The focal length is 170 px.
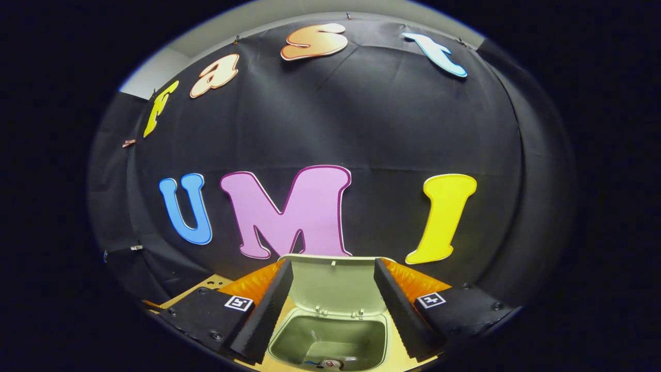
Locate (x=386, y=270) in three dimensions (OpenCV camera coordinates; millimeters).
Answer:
(44, 71, 113)

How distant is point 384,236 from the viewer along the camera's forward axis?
0.340m

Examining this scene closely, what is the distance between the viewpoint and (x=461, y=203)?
29.5cm

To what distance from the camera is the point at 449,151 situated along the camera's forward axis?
0.287 meters

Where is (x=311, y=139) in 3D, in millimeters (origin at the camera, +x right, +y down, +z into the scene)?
(-39, -121, 324)

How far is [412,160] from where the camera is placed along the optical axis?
303 mm

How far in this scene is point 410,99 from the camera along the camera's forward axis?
0.928ft

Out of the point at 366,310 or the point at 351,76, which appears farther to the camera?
the point at 351,76

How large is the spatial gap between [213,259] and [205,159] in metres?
0.393

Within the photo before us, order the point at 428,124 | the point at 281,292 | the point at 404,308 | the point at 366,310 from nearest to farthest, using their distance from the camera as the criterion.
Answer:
the point at 404,308 → the point at 281,292 → the point at 366,310 → the point at 428,124

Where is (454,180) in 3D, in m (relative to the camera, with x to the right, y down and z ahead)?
(0.269, -0.029, 0.288)

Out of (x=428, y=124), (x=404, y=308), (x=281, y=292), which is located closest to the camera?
(x=404, y=308)

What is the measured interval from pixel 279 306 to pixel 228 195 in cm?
36.9

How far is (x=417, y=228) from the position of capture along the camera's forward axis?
0.327m

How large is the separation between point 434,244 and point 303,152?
0.387 m

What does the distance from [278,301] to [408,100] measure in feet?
1.393

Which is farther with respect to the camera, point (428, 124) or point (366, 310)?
point (428, 124)

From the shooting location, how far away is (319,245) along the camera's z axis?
35.9 centimetres

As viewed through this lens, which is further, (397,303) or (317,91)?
(317,91)

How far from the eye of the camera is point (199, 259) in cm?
41.7

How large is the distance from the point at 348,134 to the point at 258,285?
315 millimetres

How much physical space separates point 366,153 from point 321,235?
21.7 cm

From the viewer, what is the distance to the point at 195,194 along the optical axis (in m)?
0.376
